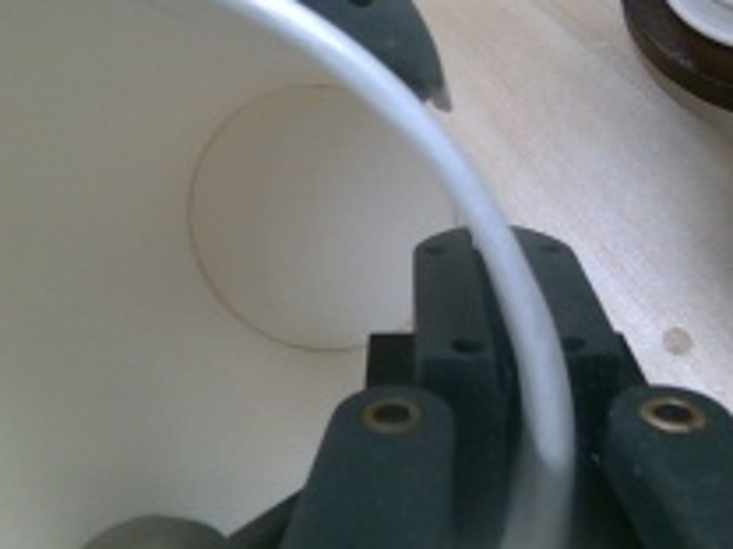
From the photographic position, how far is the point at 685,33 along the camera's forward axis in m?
0.190

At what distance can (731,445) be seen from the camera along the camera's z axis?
0.064m

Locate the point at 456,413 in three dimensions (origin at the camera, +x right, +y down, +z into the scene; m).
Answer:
(0.009, 0.014, 0.075)

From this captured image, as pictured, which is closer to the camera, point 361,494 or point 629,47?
point 361,494

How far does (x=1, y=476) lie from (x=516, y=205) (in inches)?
5.12

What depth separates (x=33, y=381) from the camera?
139 millimetres

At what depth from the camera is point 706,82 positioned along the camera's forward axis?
18.4 centimetres

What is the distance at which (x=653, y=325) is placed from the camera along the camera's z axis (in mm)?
169

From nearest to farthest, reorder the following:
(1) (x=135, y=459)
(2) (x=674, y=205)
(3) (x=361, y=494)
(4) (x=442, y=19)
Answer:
(3) (x=361, y=494) → (1) (x=135, y=459) → (2) (x=674, y=205) → (4) (x=442, y=19)

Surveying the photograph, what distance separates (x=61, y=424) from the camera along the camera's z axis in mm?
143

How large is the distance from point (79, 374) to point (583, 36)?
160 millimetres

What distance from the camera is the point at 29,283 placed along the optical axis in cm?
13.7

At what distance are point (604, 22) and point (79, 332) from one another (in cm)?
16.3

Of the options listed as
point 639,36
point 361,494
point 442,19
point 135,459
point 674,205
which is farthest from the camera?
point 442,19

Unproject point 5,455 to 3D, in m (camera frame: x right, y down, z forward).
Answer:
(-0.059, 0.030, 0.131)

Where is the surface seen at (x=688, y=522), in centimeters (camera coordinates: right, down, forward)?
(2.4, 1.9, 5.7)

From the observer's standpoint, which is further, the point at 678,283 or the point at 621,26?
the point at 621,26

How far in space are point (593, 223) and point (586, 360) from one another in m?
0.116

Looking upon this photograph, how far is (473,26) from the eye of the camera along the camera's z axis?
0.234 meters

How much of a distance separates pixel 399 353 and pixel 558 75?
152 mm

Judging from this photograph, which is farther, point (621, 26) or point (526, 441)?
point (621, 26)

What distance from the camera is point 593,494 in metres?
0.076

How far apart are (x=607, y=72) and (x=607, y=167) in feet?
0.105
